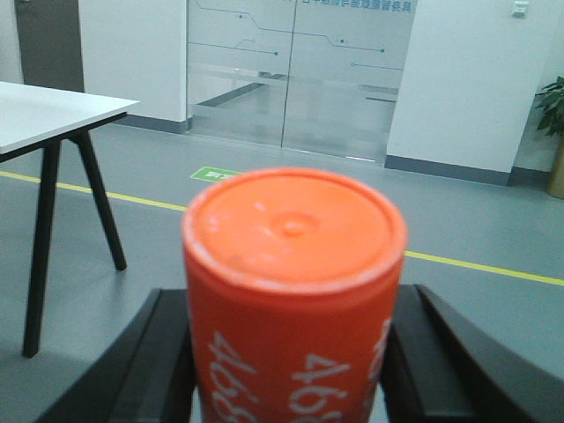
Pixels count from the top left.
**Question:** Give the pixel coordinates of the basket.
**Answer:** no basket in this image

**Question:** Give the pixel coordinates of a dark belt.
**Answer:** no dark belt visible

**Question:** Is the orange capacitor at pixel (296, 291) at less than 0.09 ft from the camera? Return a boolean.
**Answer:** false

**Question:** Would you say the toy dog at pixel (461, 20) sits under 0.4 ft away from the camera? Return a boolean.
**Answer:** not found

